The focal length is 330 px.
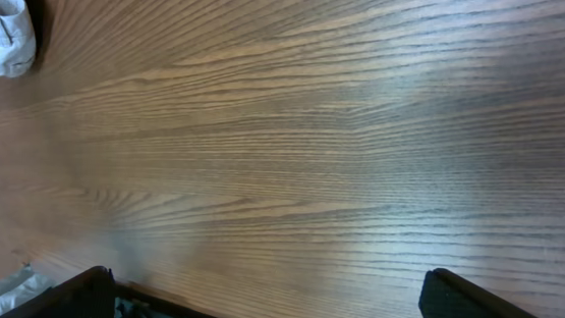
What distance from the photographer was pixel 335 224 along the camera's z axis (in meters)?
0.33

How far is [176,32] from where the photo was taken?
353mm

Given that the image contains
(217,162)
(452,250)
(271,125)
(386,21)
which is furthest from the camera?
(217,162)

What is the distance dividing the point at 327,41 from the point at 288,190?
151 mm

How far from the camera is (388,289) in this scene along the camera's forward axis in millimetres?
328

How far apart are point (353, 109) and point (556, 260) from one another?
186 mm

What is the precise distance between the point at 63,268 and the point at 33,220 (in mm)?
136

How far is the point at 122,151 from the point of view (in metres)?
0.48

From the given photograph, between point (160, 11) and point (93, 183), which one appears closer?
point (160, 11)

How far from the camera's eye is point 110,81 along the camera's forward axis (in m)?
0.44

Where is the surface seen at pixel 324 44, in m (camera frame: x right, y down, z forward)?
(0.035, -0.096, 0.280)

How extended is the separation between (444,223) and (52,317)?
28.2cm

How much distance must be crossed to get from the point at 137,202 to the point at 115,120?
5.04 inches

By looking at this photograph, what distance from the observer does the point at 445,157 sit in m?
0.26

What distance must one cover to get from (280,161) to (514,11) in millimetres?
218

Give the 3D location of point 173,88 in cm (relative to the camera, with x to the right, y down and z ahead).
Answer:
(-12.8, -8.3, 38.3)

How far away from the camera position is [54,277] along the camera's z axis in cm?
81.0

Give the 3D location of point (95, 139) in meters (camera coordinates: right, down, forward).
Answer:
(-0.293, -0.031, 0.502)

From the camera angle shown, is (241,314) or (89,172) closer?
(241,314)

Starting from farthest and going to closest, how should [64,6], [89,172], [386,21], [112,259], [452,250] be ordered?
[112,259] > [89,172] > [64,6] > [452,250] > [386,21]

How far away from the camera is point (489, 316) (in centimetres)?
6.9

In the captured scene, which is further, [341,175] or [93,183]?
[93,183]

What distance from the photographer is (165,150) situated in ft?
1.40
